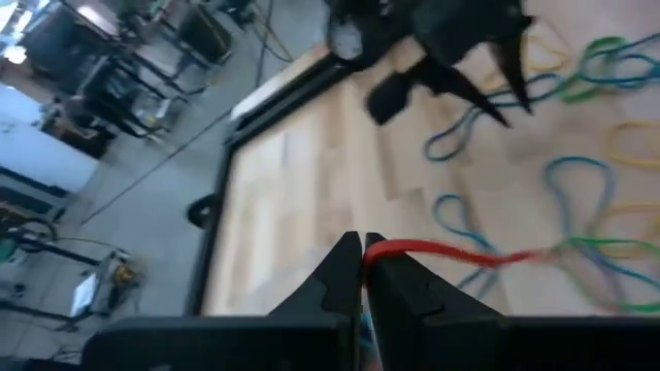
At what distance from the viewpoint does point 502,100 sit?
34.7cm

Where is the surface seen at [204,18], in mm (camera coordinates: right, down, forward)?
(-1409, -1876, 3641)

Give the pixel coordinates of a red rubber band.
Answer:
[453, 254]

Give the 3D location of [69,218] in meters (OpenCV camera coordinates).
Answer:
(-3.840, 0.442, 4.818)

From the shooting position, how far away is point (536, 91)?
0.327 m

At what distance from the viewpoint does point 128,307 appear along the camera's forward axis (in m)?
2.499

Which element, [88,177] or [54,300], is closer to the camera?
[54,300]

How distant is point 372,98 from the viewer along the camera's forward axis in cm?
28.3

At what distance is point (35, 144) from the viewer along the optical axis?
14.423 feet

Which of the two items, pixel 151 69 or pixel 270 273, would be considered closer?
pixel 270 273

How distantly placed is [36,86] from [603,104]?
5309mm

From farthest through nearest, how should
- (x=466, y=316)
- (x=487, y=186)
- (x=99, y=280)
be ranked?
(x=99, y=280) → (x=487, y=186) → (x=466, y=316)

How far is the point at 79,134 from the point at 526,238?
5.889m

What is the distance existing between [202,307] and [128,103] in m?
4.372

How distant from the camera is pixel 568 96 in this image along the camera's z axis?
0.303 m

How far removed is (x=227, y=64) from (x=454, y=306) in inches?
172.76

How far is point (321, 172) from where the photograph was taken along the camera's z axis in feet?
1.566

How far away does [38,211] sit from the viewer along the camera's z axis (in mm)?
4563
